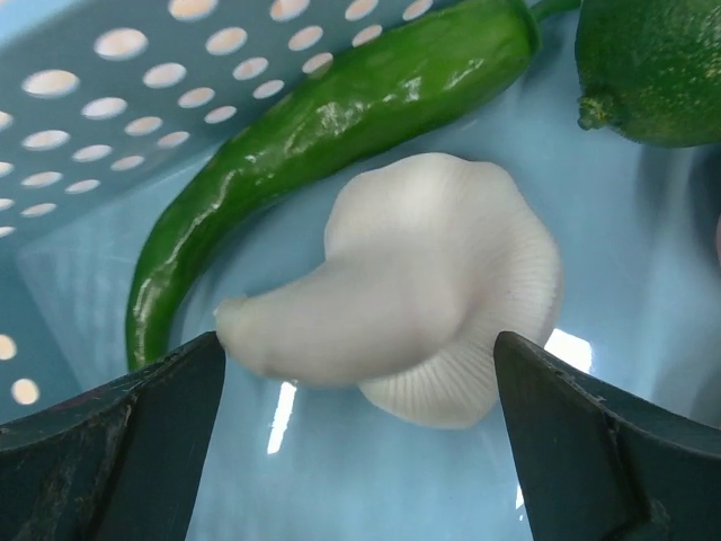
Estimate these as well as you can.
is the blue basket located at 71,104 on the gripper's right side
No
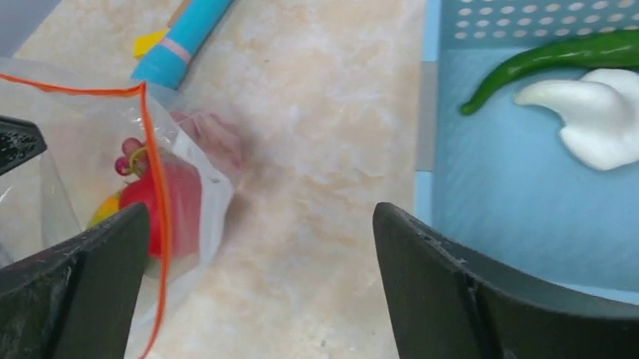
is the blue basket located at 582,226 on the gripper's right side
Yes
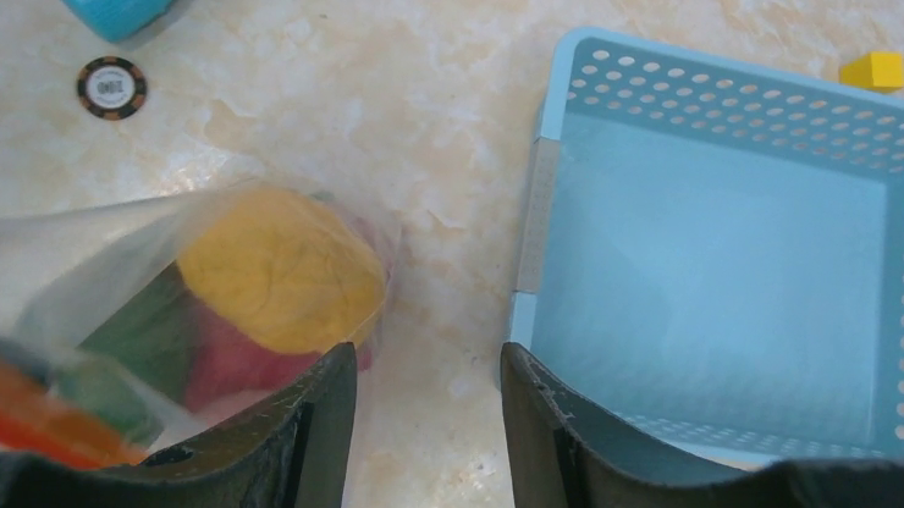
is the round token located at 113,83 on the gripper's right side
No
